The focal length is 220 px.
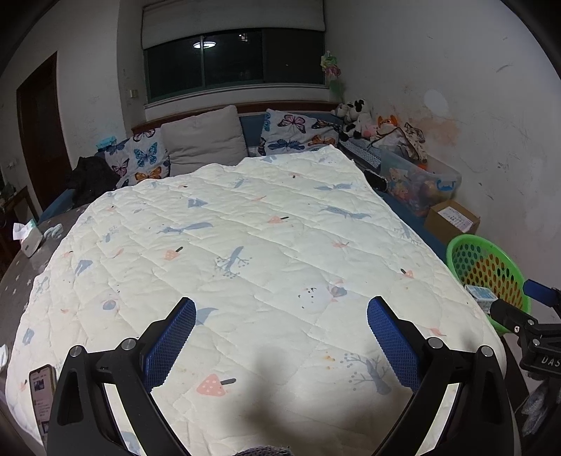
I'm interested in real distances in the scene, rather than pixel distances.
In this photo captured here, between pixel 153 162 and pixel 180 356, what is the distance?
63.10 inches

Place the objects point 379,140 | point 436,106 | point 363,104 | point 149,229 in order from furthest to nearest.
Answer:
point 363,104 → point 379,140 → point 436,106 → point 149,229

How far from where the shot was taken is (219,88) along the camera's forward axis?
6.086 feet

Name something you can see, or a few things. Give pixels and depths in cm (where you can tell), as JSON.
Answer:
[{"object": "basket", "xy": [491, 267]}, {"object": "tissue box", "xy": [30, 242]}, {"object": "white quilt", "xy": [245, 245], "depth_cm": 31.8}, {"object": "phone", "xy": [42, 382]}]

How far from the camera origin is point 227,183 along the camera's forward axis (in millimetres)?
498

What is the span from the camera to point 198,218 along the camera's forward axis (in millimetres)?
383

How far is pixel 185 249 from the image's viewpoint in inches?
12.34

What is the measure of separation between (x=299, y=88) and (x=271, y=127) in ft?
3.231

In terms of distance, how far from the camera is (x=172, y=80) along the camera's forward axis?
1696mm

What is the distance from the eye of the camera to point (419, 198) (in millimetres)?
874

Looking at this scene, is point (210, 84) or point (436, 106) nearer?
point (436, 106)

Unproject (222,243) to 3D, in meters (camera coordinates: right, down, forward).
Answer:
(-0.088, 0.007, 0.324)

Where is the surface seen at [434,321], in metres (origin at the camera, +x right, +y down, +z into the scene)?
(0.188, 0.100, 0.199)

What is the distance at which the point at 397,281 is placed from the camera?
0.253m

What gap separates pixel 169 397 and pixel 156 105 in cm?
258.7

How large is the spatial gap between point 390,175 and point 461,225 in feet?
1.564

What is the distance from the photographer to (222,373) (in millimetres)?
171
